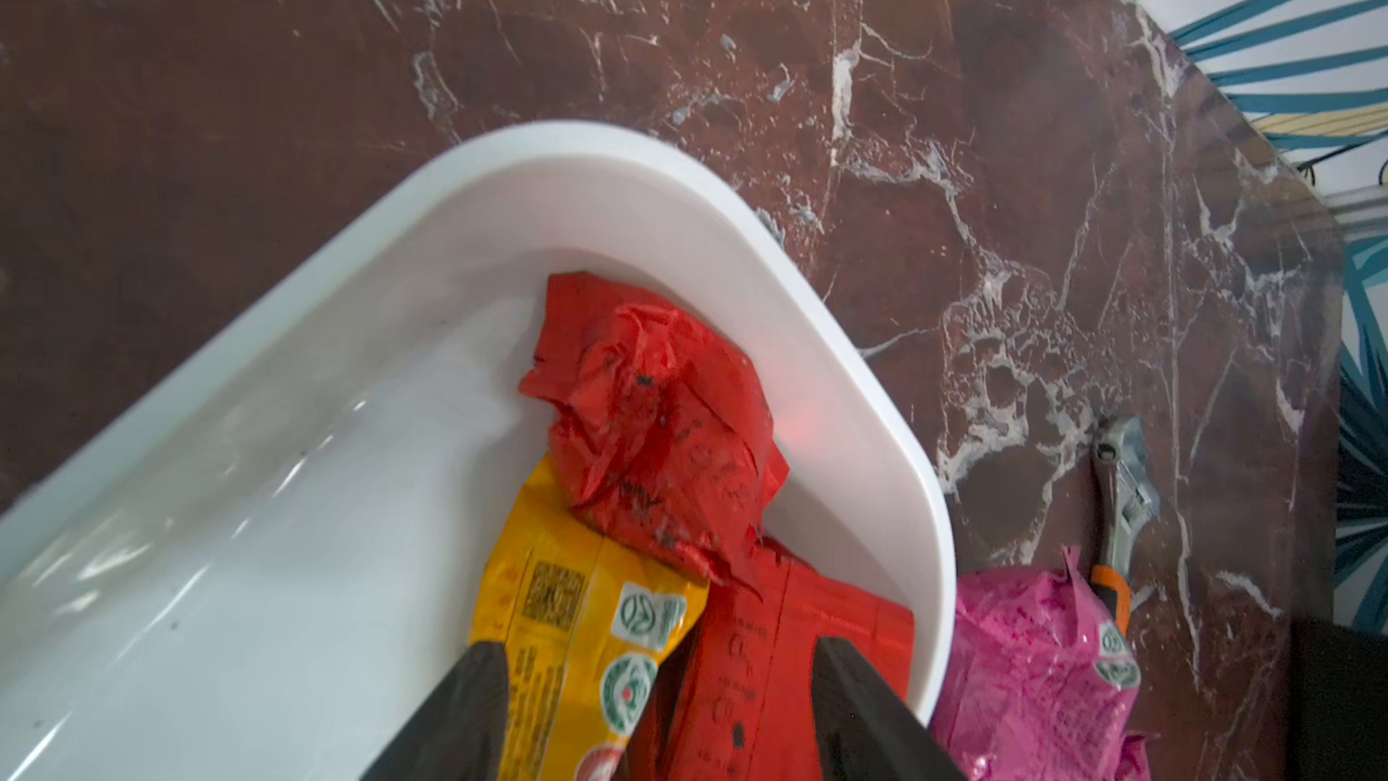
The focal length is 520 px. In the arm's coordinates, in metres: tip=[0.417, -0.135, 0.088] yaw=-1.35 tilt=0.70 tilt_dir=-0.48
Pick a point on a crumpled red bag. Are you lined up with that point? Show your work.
Crumpled red bag: pixel (657, 419)
Where the gripper would land if lowered straight down: (603, 608)
Error right in the picture ≈ 0.019 m
Error up in the picture ≈ 0.039 m
Picture right, in the arm's axes = (cos(yaw), sin(yaw)) = (cos(-1.35), sin(-1.35)) = (0.219, -0.976)
Picture up, in the arm's axes = (-sin(yaw), cos(yaw)) = (0.976, 0.219)
Move = error right * picture right + error up * picture up = 0.019 * (0.219, -0.976) + 0.039 * (0.976, 0.219) = (0.042, -0.010) m
Goal = tip + move = (0.417, -0.135) + (0.042, -0.010) = (0.459, -0.145) m
Distance to move = sqrt(0.042^2 + (-0.010)^2) = 0.043 m
Lined up (within 0.02 m)? 0.043 >= 0.02, so no
